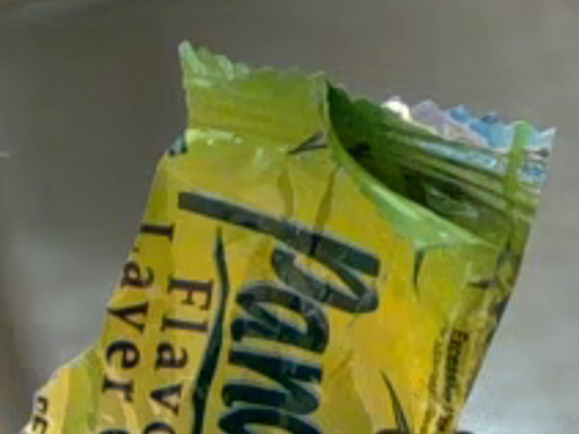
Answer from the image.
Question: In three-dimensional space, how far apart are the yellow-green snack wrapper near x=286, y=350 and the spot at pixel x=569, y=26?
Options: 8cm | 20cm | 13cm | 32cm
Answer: 20cm

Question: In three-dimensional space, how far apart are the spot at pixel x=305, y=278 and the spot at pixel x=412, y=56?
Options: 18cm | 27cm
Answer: 18cm

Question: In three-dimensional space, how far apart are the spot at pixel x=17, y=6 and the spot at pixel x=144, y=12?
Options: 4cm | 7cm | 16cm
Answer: 4cm

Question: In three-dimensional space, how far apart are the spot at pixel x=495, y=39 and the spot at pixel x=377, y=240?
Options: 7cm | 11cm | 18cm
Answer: 18cm

